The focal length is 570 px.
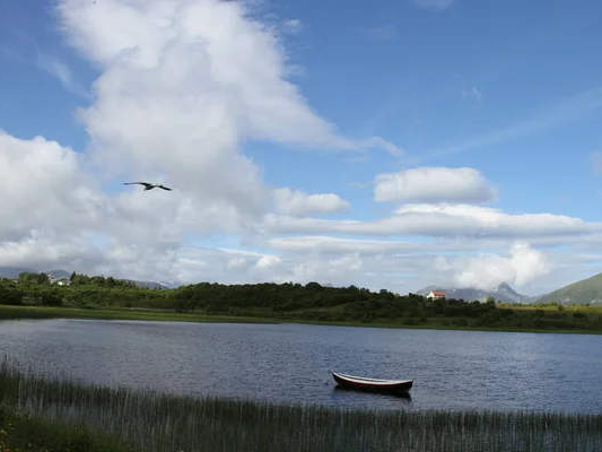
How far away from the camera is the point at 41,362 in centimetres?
5162

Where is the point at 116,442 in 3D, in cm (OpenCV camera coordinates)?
(-684, 804, 2120)

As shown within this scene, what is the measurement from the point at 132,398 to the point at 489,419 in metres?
19.9

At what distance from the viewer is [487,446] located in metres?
28.4

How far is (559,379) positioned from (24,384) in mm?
63333

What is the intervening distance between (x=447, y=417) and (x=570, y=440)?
614cm

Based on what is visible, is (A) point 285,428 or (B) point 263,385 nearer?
(A) point 285,428

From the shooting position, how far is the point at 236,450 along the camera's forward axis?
941 inches

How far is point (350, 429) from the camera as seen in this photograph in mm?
28756

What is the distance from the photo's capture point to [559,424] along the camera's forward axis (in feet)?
108

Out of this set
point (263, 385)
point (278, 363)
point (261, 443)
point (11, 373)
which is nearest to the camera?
point (261, 443)

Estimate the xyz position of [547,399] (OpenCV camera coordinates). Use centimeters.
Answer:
(2349, 1656, 5547)

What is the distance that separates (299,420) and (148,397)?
8.60m

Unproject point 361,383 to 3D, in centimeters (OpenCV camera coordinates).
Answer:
(545, 1411, 5162)

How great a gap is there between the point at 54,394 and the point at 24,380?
9.62 ft

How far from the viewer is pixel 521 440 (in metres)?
29.9

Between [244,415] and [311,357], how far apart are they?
48249 mm

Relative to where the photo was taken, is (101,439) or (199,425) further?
(199,425)

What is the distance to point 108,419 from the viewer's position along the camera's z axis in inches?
1067

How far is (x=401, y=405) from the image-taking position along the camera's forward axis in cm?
4602

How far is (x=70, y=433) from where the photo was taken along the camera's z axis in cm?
2030

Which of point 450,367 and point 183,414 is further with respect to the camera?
point 450,367

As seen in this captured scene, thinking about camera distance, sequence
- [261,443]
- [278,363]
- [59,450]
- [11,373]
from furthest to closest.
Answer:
[278,363]
[11,373]
[261,443]
[59,450]
